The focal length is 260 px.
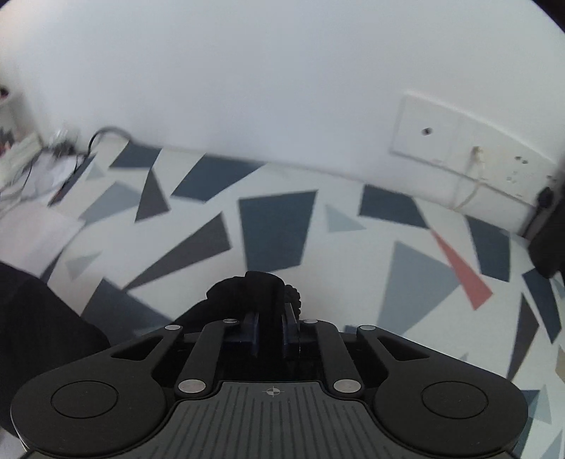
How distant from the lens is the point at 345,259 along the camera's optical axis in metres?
0.287

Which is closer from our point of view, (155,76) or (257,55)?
(257,55)

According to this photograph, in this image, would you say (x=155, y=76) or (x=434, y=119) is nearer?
(x=434, y=119)

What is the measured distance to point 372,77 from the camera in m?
0.256

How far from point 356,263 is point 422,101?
22.4 centimetres

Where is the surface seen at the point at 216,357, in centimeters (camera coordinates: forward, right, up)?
(7.1, -1.5, -3.2)

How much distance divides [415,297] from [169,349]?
264 mm

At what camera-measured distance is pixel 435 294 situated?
0.258m

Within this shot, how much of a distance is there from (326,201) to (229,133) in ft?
0.587

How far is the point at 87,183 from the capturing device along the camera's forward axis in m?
0.384

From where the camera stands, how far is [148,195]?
1.151 ft

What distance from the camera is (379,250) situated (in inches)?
11.62

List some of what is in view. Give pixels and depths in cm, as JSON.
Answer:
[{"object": "white wall socket plate", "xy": [459, 152], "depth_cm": 28.2}]

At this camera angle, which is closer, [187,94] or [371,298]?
[371,298]

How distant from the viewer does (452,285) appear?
0.869 ft

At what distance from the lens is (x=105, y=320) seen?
235 mm

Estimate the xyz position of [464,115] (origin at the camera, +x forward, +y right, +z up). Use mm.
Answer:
(243, 252, 170)

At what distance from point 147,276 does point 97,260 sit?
0.082 meters
